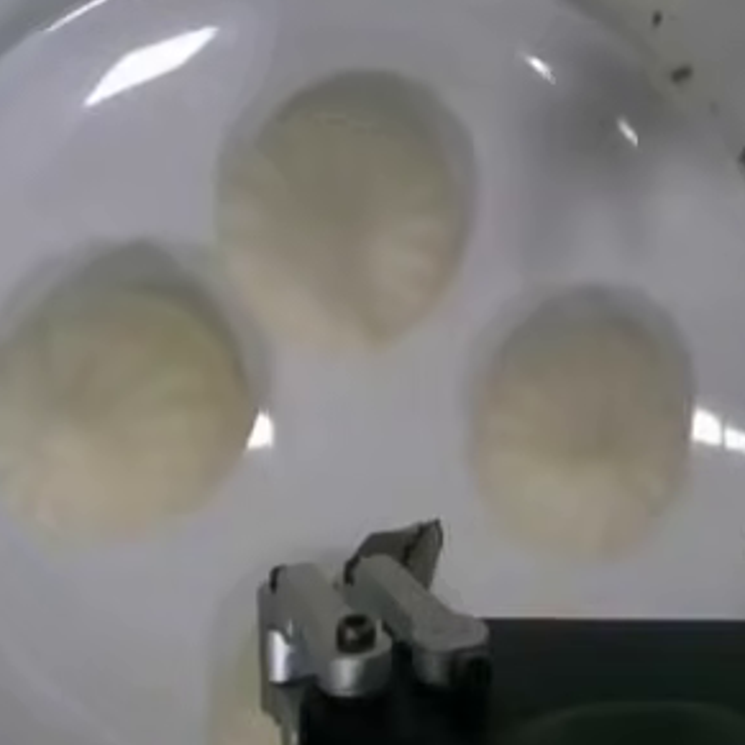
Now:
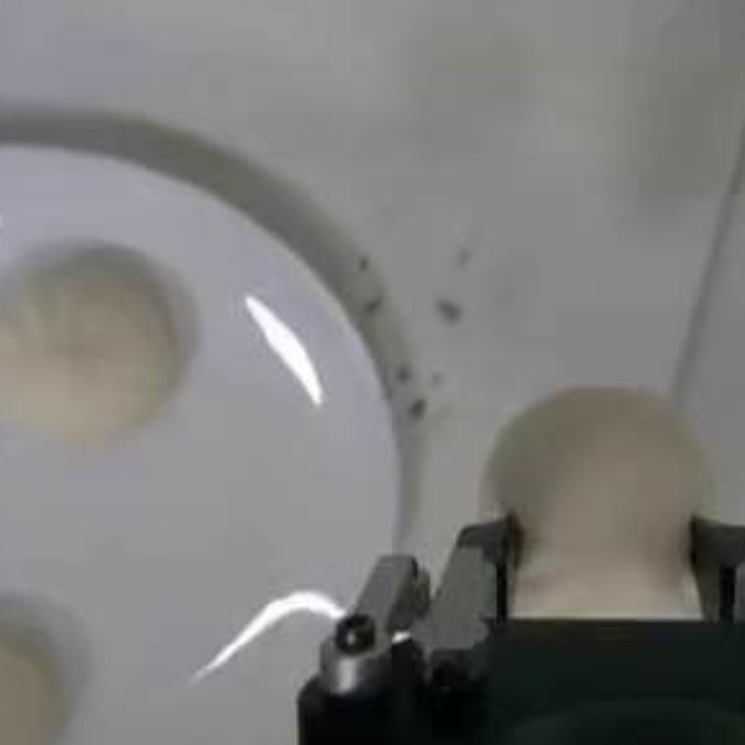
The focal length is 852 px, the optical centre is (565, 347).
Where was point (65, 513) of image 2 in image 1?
[381, 433]
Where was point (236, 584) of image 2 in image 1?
[606, 482]
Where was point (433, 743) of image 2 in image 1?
on the gripper
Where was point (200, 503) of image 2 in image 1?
[536, 387]
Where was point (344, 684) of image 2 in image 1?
on the gripper
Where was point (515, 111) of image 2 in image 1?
out of view
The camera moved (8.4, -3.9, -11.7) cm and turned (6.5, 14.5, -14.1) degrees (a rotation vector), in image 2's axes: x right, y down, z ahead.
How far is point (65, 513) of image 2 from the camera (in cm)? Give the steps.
Same point in image 1: (381, 433)
Lens distortion: small
Without the rotation = (381, 433) rotated by (-6.5, -14.5, 14.1) degrees = (103, 463)
Shift in y = 463 − 513 = -50 px
Pixels from centre = 463 − 347 = 116 px
Depth = (focal length × move down − pixels from centre × move ahead) / shift = (852 × (-3.9) − 116 × (-11.7)) / (-50) = (-3322.8 − (-1357.2)) / (-50) = -1965.6 / (-50) = 39.3 cm
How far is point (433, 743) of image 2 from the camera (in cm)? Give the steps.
Same point in image 1: it moves with the camera, so can't triangulate
Estimated depth ≈ 13.2 cm
